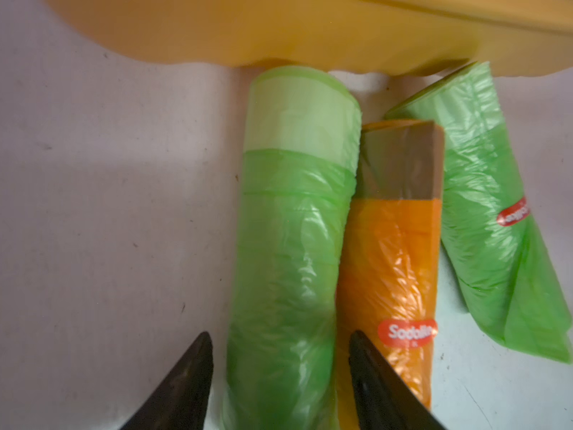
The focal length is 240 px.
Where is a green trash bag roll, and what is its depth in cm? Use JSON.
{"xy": [493, 242], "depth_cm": 12.7}
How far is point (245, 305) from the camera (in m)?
0.09
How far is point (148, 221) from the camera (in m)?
0.10
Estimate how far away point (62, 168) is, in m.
0.09
